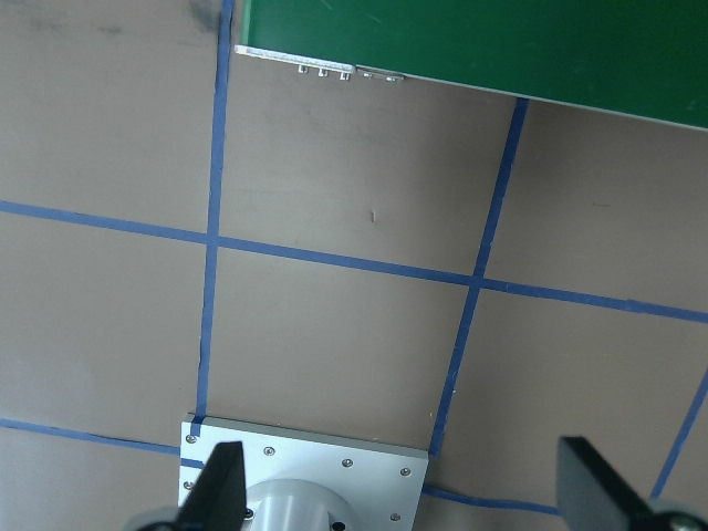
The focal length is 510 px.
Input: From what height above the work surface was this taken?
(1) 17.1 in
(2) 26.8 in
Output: (1) 17.1 in
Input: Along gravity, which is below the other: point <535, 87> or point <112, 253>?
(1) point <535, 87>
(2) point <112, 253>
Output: (2) point <112, 253>
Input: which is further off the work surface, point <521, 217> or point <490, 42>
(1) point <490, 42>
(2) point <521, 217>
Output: (1) point <490, 42>
